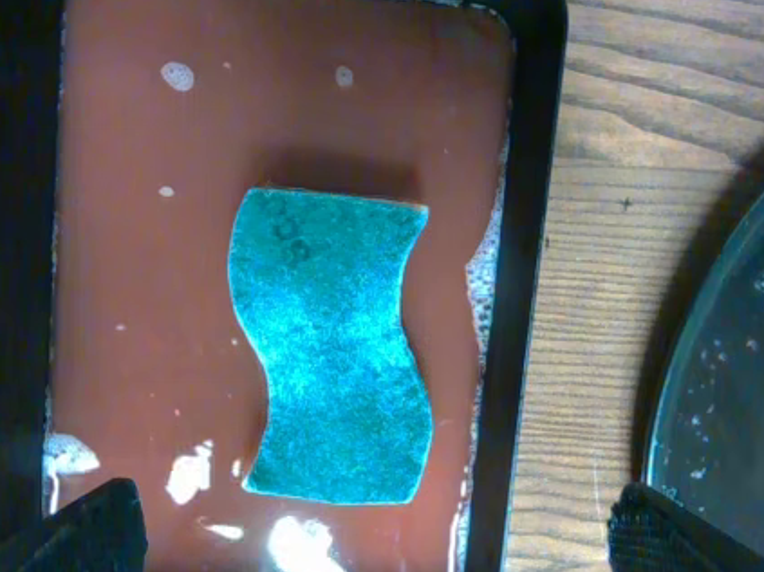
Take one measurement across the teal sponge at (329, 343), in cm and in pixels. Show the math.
Real size ≈ 11.6 cm
Edge pixels: (326, 193), (334, 504)
Size in pixels = sqrt((334 - 326)^2 + (504 - 193)^2) = 311 px
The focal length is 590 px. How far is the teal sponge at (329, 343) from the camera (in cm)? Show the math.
Depth = focal length * real size / size in pixels = 590 * 11.6 / 311 = 22.0 cm
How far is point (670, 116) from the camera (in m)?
0.244
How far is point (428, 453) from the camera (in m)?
0.250
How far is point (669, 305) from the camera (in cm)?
25.3
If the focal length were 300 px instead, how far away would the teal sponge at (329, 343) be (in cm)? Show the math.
Depth = focal length * real size / size in pixels = 300 * 11.6 / 311 = 11.2 cm
